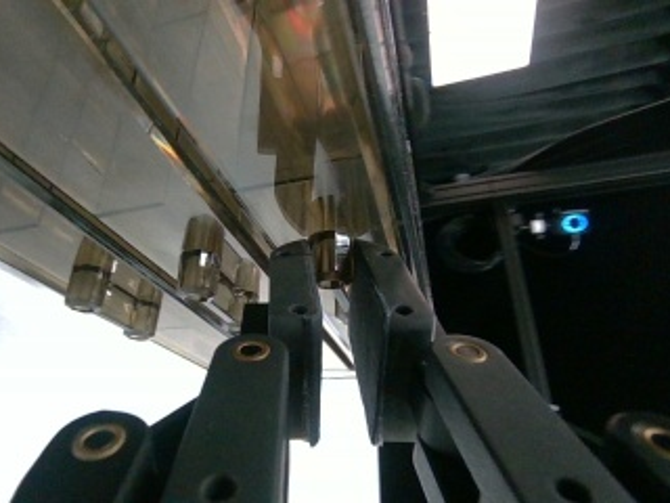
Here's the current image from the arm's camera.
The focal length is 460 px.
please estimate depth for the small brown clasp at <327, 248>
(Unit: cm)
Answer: 8.9
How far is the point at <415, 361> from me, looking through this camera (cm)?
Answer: 7.9
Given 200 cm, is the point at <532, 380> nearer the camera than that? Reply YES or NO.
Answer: YES
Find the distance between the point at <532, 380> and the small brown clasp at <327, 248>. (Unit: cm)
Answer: 139.0
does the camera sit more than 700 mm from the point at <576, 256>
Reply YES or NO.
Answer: YES
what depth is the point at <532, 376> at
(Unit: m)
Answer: 1.322
